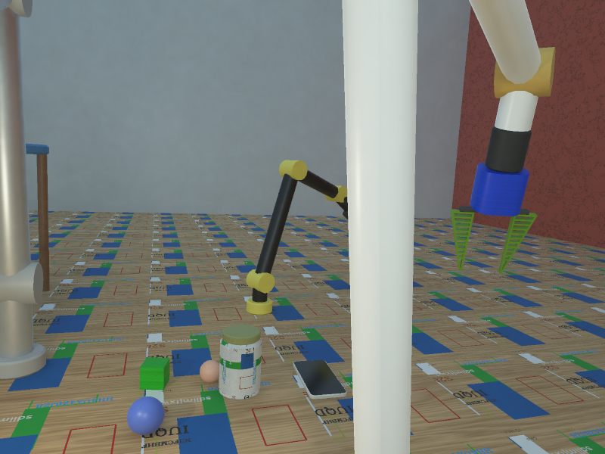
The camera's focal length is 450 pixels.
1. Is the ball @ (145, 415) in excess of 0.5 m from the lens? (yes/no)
Yes
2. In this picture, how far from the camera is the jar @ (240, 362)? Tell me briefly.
The camera sees the jar @ (240, 362) at a depth of 0.819 m.
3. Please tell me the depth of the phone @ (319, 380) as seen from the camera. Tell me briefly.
In this image, the depth of the phone @ (319, 380) is roughly 0.915 m.
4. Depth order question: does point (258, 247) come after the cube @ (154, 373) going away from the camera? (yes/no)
Yes
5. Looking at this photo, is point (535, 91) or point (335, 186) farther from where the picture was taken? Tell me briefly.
Measured from the camera, the farther of point (535, 91) and point (335, 186) is point (335, 186).
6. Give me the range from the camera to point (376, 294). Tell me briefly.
Point (376, 294) sits 0.307 m from the camera.
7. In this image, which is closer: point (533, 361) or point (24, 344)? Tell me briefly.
Of point (533, 361) and point (24, 344), the shallower in depth is point (24, 344).
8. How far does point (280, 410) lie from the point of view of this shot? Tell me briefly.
In this image, the depth of point (280, 410) is roughly 0.809 m.
